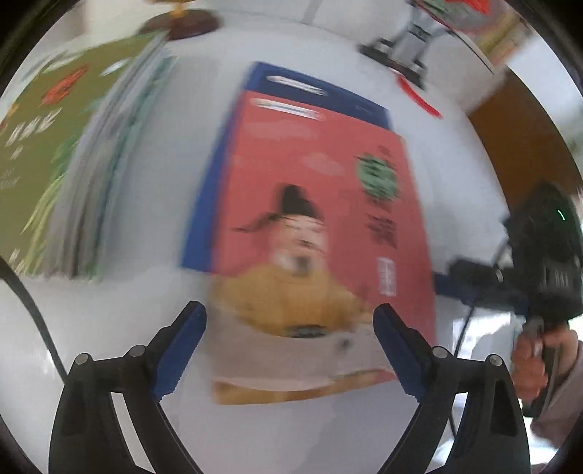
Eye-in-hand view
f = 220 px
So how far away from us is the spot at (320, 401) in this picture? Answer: 115 millimetres
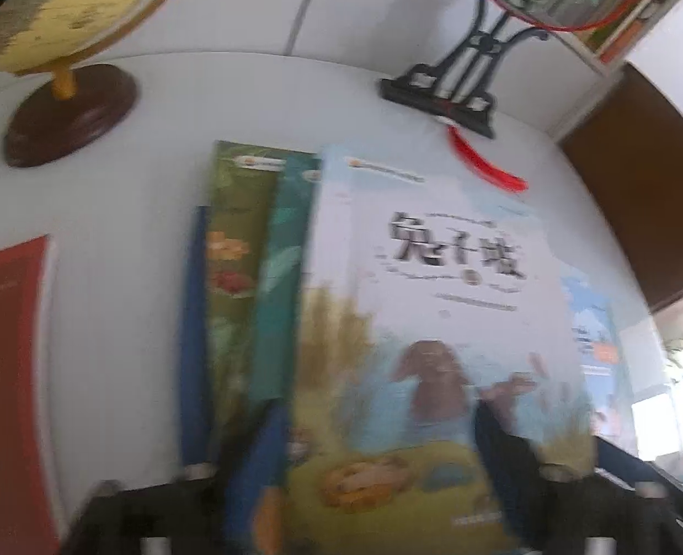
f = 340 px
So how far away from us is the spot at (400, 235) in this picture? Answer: 177 millimetres
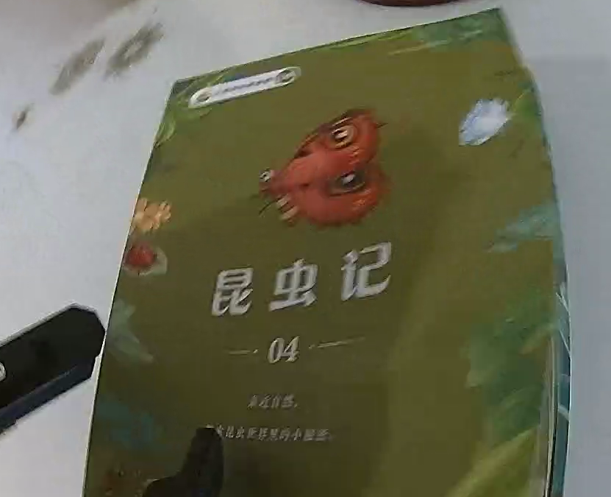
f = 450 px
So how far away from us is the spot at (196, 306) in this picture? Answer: 158 millimetres
